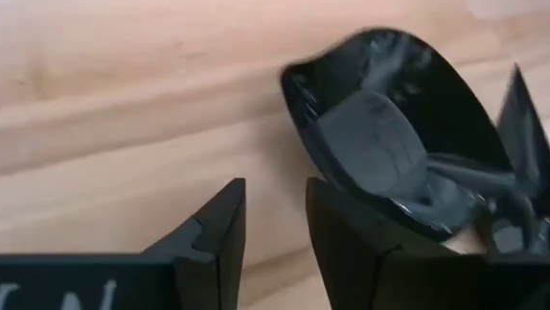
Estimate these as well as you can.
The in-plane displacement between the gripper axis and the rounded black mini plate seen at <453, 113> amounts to 0.075 meters to the right and 0.022 meters up.
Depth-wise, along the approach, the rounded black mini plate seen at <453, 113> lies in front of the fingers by 0.029 meters.
